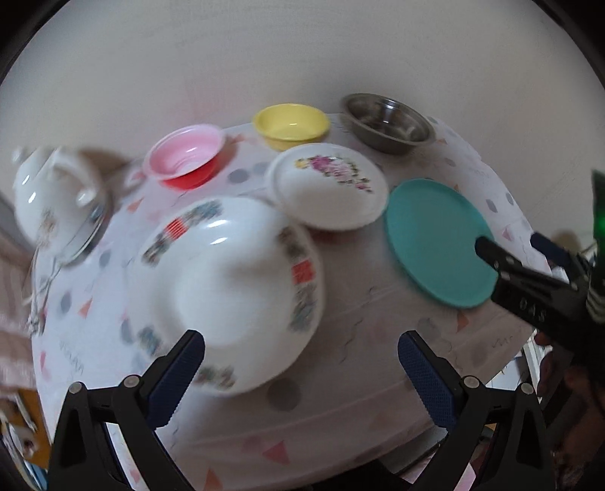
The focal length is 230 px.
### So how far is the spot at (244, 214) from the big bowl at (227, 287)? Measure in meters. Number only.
0.076

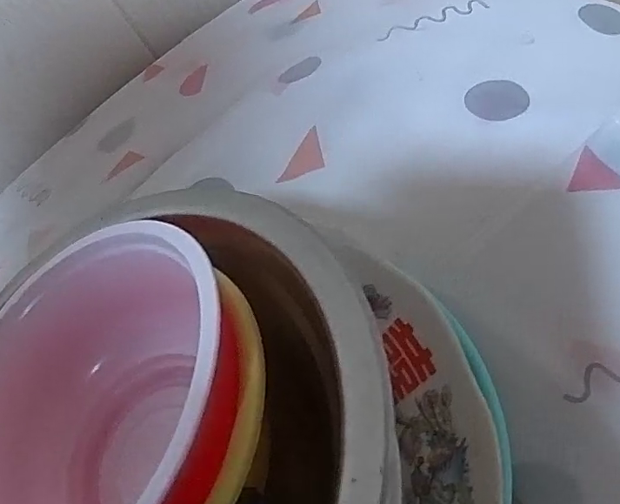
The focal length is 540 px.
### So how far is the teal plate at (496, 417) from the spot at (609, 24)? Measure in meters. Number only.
0.234

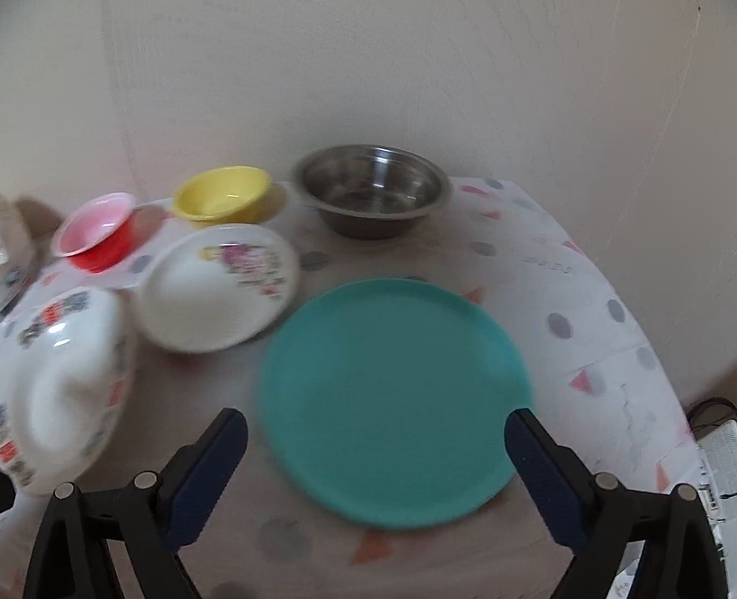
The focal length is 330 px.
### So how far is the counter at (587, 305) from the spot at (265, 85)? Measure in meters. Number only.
0.455

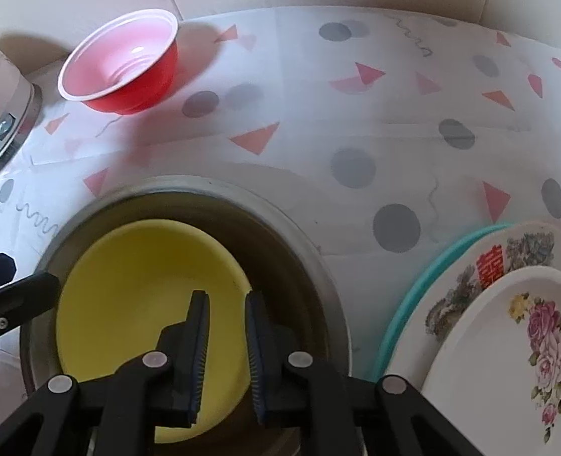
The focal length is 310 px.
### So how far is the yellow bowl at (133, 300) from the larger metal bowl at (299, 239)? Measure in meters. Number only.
0.087

